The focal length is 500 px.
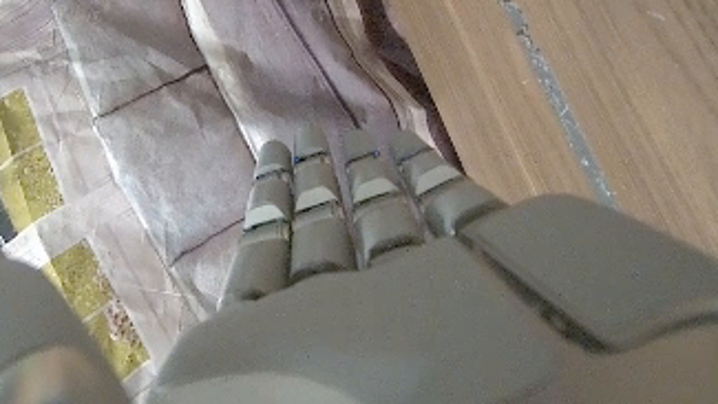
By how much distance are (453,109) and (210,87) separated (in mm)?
269

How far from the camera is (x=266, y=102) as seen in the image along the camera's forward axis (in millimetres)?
555

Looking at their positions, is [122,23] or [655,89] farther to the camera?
[122,23]

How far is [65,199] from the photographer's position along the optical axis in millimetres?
494

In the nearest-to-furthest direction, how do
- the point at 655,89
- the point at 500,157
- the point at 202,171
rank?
the point at 655,89, the point at 500,157, the point at 202,171

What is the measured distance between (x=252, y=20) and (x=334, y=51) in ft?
0.339

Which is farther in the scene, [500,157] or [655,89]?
[500,157]

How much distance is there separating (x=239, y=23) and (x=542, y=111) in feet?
1.221

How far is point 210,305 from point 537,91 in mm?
402

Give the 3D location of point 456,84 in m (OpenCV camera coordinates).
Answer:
(0.085, -0.101, 0.474)

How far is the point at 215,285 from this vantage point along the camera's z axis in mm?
562

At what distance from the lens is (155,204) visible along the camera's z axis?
0.530 m

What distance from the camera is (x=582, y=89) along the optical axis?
284 millimetres

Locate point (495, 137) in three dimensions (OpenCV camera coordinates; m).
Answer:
(0.108, -0.050, 0.435)

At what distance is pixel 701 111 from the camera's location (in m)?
0.214

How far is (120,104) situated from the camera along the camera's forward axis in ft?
1.721

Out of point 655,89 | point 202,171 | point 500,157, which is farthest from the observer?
point 202,171

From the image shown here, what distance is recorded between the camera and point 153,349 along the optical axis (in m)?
0.531

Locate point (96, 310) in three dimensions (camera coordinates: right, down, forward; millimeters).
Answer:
(-288, 110, 507)

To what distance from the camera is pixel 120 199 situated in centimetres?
51.4

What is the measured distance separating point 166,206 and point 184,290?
92 millimetres

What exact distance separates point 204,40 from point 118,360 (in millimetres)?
355

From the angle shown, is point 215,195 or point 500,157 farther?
point 215,195
